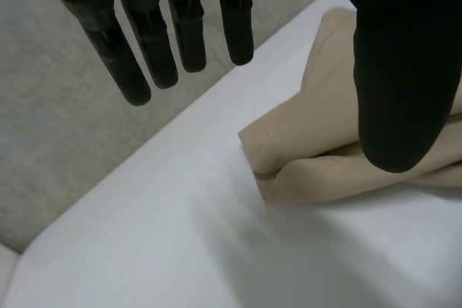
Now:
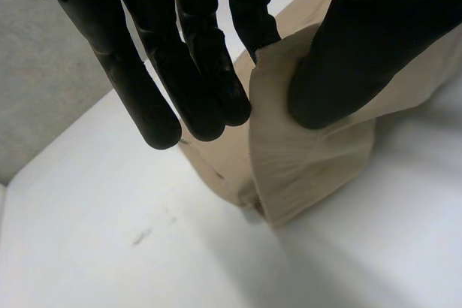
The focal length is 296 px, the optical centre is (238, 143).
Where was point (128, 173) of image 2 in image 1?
[196, 294]
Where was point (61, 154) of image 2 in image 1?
[91, 218]
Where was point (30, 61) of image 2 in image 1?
[65, 89]
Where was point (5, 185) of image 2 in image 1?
[19, 254]
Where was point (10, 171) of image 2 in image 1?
[28, 234]
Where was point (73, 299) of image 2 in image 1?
out of view
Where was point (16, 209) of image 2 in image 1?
out of view
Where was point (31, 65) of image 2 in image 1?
[66, 95]
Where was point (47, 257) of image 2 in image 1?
out of view
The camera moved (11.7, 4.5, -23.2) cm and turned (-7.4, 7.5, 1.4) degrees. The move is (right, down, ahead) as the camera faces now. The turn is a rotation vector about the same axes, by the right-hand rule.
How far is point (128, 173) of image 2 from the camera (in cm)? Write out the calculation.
Match in image 1: (196, 294)
Lens distortion: small
With the camera's turn undone = (196, 294) rotated by (7.4, -7.5, -1.4) degrees = (162, 253)
Disparity in y = 253 - 173 = 80 px
Pixels from centre = 253 - 143 = 110 px
Depth = (focal length * move down - pixels from centre * move ahead) / disparity = (296 * 4.5 - 110 * (-23.2)) / 80 = (1332 - (-2552)) / 80 = 3884 / 80 = 48.5 cm
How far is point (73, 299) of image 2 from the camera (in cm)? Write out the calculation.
Match in image 1: out of view, so can't triangulate
Depth by eye: about 35.7 cm
